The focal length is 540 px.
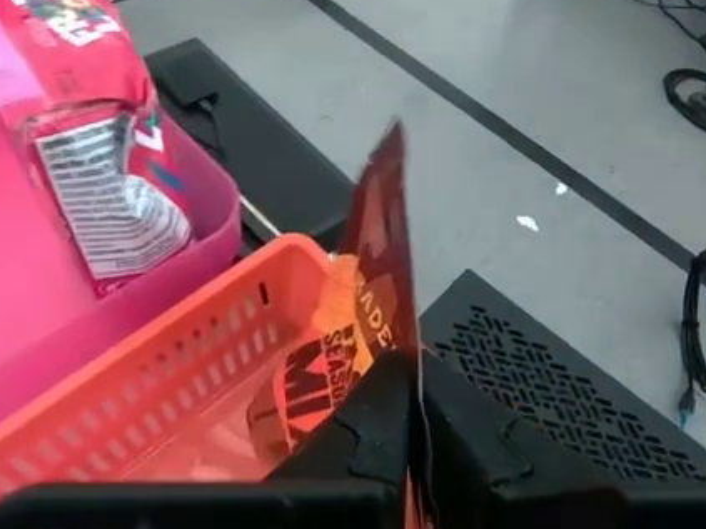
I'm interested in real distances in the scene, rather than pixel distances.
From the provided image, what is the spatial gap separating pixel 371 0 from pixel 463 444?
2046mm

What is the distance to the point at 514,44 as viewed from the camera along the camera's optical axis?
1.82 meters

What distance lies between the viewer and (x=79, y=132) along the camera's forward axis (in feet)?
0.42

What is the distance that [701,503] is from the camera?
1.33 inches

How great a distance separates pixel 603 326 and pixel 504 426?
1281 mm

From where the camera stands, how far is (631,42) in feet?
6.21

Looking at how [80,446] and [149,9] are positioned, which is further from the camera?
[149,9]

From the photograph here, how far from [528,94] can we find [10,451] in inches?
68.83

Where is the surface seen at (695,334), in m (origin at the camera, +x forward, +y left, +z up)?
(1.204, -0.768, -0.158)

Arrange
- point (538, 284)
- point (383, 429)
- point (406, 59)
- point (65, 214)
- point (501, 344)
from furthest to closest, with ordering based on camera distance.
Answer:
point (406, 59)
point (538, 284)
point (501, 344)
point (65, 214)
point (383, 429)

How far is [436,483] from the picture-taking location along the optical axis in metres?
0.08

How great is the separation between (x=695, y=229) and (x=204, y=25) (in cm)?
155.2

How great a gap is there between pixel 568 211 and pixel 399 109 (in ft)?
1.81

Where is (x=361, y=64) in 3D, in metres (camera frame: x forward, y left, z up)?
(1.683, -0.026, 0.618)

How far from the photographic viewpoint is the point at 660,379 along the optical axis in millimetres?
1159

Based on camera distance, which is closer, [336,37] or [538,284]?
[538,284]

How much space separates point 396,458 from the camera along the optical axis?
6.3 centimetres

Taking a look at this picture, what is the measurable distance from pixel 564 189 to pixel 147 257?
1455mm

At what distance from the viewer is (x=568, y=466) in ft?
0.20

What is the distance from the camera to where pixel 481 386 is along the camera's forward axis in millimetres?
523

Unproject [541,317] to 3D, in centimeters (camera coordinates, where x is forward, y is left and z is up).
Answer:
(122.2, -42.7, -12.2)

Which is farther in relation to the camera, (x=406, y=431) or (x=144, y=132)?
(x=144, y=132)

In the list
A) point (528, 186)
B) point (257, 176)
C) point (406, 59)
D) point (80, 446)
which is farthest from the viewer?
point (406, 59)
